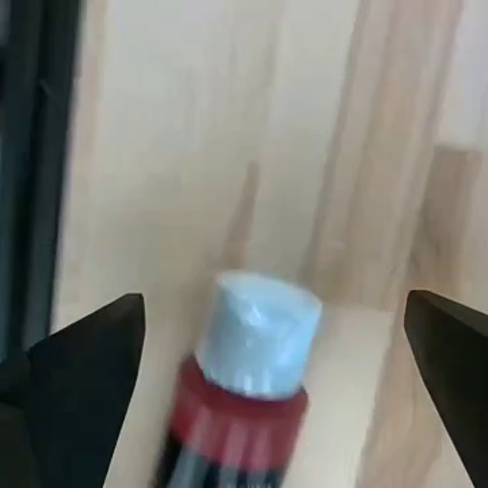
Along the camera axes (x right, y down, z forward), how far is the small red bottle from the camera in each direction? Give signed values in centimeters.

(-0.1, 3.9, 10.0)

